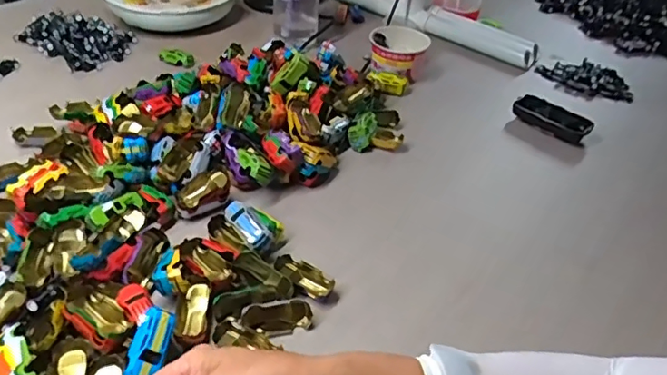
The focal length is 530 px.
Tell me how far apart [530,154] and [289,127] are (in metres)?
0.33

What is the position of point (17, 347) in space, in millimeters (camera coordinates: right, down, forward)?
(-262, 133, 428)

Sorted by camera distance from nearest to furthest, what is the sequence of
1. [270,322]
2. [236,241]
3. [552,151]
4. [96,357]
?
[96,357]
[270,322]
[236,241]
[552,151]

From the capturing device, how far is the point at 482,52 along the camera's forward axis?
3.022 feet

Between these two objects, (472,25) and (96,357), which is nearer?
(96,357)

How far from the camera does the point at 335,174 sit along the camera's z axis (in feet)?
2.25

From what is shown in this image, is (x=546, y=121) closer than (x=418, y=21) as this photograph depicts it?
Yes

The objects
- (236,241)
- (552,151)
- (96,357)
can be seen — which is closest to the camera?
(96,357)

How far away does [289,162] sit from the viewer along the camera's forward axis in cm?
62.2

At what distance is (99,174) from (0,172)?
141mm

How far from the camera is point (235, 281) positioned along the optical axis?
53.3 cm

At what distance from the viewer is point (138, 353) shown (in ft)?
1.41

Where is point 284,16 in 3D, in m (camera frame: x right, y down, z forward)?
(-0.088, -0.305, 0.939)

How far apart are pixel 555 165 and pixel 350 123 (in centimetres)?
28.3

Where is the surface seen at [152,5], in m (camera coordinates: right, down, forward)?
(-0.342, -0.344, 0.986)

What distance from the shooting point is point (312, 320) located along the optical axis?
0.50 meters

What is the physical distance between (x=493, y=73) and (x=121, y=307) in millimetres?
706

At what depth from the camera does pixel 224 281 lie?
520 millimetres

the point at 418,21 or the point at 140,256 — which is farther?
the point at 418,21

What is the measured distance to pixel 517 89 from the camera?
0.86 meters

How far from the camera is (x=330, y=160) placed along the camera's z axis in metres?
0.66

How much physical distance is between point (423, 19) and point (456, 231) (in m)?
0.49

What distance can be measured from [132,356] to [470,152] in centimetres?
50.9
